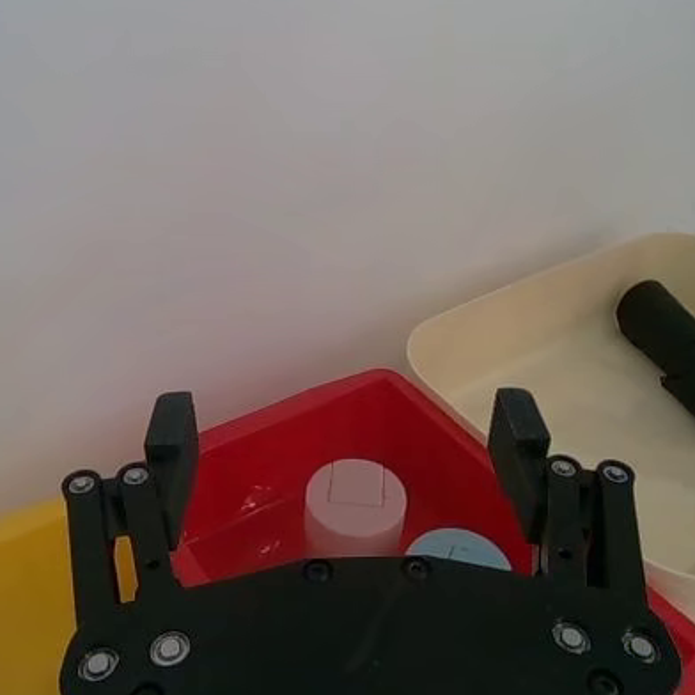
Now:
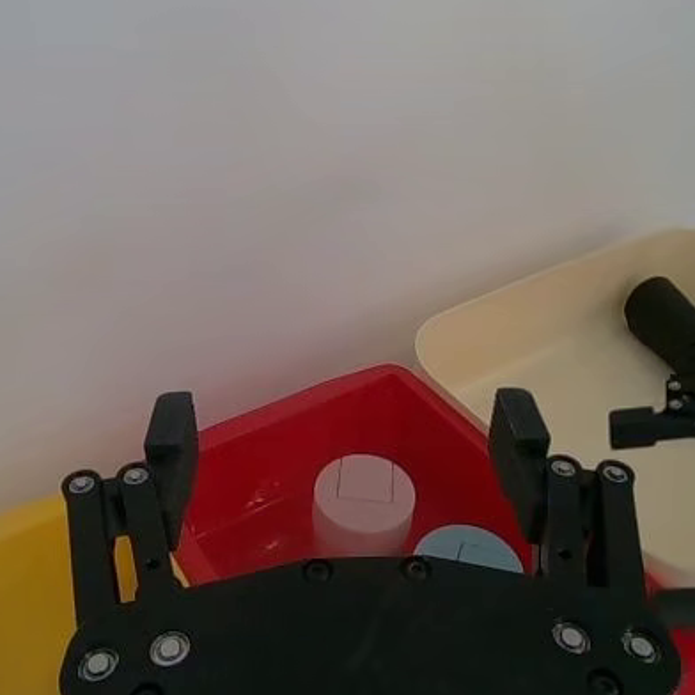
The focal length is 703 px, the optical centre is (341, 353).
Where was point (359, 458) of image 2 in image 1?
[350, 462]
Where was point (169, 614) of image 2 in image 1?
on the gripper
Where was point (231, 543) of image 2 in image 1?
[224, 547]
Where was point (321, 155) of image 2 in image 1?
[313, 161]
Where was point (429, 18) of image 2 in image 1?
[420, 25]
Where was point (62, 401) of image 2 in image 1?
[55, 406]
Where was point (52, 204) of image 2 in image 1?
[44, 210]
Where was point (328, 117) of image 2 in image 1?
[320, 124]
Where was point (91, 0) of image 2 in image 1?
[83, 9]
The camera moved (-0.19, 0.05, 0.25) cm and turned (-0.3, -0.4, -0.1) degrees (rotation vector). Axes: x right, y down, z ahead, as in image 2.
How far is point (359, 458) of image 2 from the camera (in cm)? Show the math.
Same point in image 1: (350, 462)
Lens distortion: small
With the camera's turn undone = (350, 462) rotated by (0.3, 0.4, 0.1) degrees = (355, 458)
Disparity in x = 355 - 359 = -4 px, too small to triangulate
Depth ≈ 36.0 cm
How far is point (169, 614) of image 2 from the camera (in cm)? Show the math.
Same point in image 1: it moves with the camera, so can't triangulate
Depth ≈ 10.6 cm
